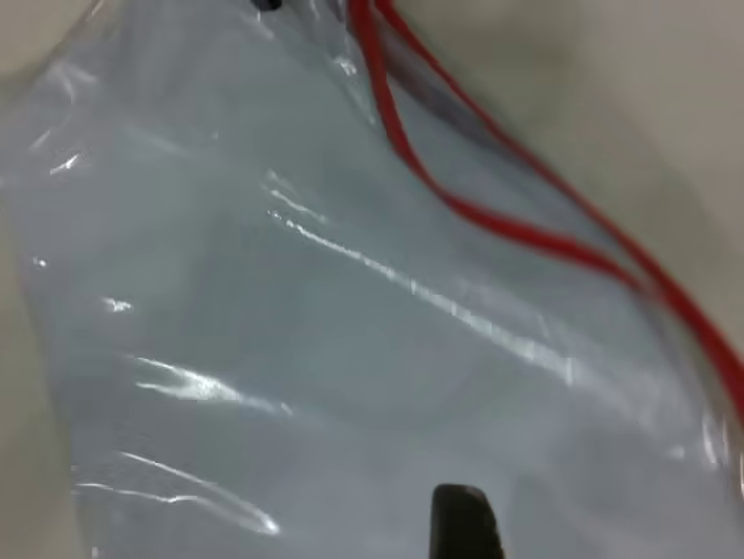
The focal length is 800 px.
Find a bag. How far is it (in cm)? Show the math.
Location: (297, 395)
Endpoints: (33, 315), (705, 315)
Size in the image = 705 − 33 = 672 px
True size ≈ 25.1 cm
Distance from the camera = focal length × true size / size in the image = 800 × 25.1 / 672 = 29.9 cm
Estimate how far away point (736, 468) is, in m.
0.250
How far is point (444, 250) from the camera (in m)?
0.288
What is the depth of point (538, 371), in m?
0.271
